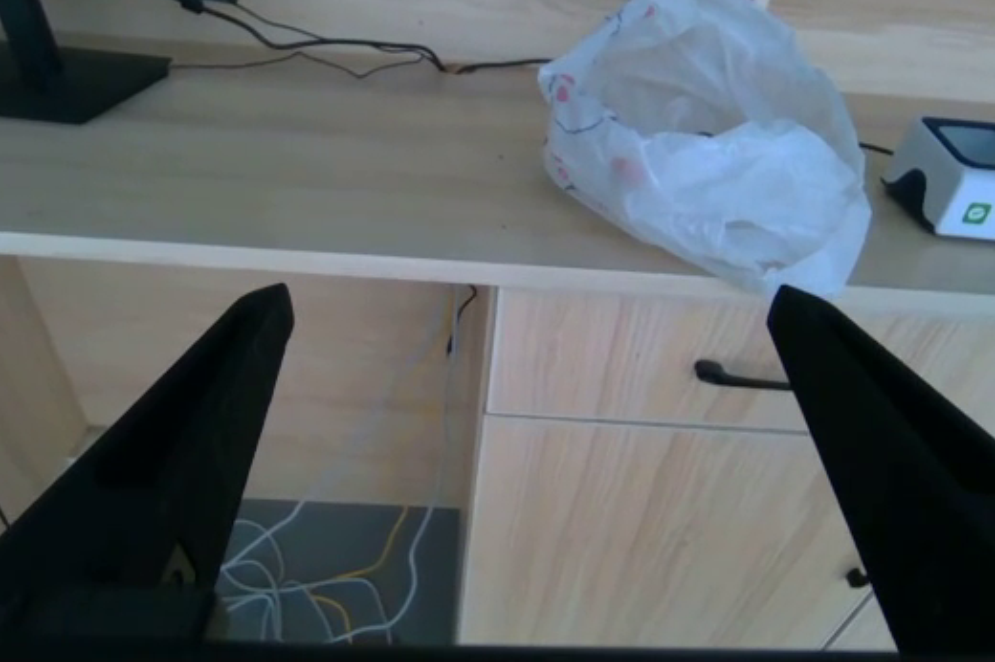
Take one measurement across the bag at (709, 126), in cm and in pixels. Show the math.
True size ≈ 23.7 cm
Endpoints: (567, 55), (867, 205)
Size in the image = √((867 − 567)² + (205 − 55)²) = 335 px
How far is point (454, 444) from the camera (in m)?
1.268
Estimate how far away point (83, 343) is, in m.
1.095
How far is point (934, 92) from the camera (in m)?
0.856
